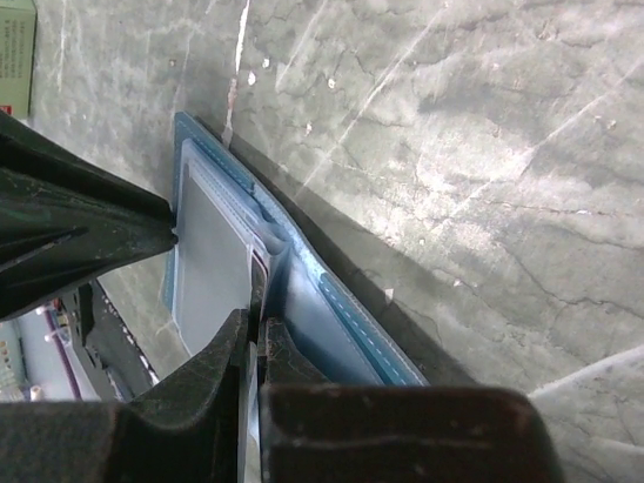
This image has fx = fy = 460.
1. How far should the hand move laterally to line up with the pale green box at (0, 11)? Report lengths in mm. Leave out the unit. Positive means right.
-177
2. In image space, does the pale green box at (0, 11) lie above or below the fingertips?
above
